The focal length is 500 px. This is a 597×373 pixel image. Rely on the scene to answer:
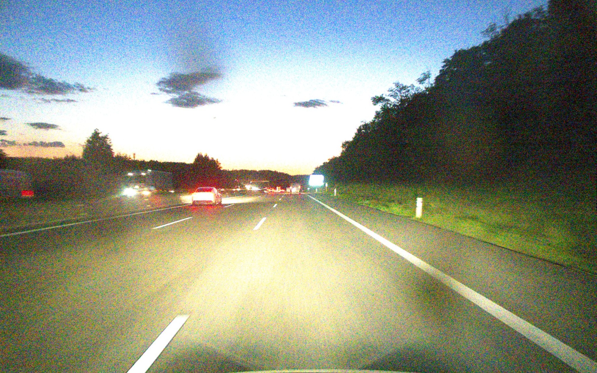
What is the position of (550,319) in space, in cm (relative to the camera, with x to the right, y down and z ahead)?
(293, 154, 595)

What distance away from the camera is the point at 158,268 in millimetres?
9283

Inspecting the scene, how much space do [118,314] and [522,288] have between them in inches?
233

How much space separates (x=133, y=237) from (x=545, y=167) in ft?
64.7

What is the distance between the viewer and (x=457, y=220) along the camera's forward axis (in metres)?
20.0

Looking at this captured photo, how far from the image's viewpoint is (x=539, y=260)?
10.8 meters

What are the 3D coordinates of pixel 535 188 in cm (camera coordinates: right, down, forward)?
(1070, 21, 2311)

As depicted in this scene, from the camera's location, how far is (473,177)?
105 ft

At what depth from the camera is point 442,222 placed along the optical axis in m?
20.5

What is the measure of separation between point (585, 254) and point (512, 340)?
8.49 meters

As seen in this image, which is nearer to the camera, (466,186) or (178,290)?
(178,290)

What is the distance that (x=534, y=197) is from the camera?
21767mm

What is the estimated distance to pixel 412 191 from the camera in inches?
1685

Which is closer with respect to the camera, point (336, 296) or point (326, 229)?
point (336, 296)

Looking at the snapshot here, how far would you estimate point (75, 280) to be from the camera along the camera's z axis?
7.95m

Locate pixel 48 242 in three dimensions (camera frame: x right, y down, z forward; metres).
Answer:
(-6.63, 1.47, 13.07)

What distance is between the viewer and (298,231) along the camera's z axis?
16993mm

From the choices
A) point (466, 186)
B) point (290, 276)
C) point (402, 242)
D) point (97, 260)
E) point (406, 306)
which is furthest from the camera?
point (466, 186)

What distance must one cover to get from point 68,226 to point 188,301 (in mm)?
13826

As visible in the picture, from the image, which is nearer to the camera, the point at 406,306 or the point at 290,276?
the point at 406,306

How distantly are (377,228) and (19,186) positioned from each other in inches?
1015

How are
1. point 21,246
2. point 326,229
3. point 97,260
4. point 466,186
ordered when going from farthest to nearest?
point 466,186 > point 326,229 > point 21,246 > point 97,260

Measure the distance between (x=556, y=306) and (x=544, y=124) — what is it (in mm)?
24490
